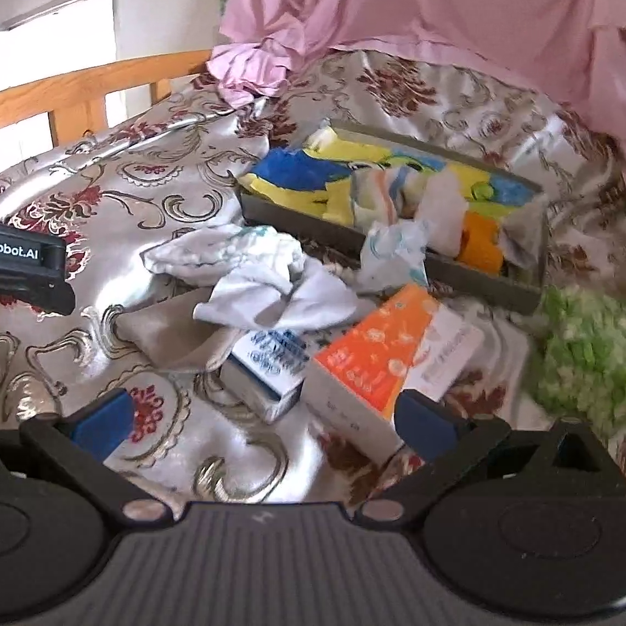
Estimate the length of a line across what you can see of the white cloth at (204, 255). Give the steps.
Real span ≈ 13.0 cm
Opposite edges: (142, 259), (302, 251)
Apparent span = √((302 − 142)² + (259 − 251)²) = 160 px
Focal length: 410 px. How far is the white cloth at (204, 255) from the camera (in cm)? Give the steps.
Depth = focal length × real span ÷ apparent span = 410 × 13.0 ÷ 160 = 33.3 cm
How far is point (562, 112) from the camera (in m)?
0.54
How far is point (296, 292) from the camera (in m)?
0.30
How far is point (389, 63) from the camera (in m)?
0.68
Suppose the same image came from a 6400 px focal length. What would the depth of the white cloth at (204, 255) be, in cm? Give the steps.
Depth = focal length × real span ÷ apparent span = 6400 × 13.0 ÷ 160 = 520.0 cm
